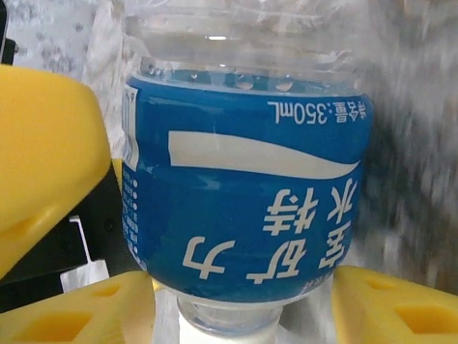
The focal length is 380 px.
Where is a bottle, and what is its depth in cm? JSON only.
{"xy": [247, 114], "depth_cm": 7.2}
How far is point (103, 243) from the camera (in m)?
0.156
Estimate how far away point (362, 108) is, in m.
0.084
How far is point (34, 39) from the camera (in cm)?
53.4
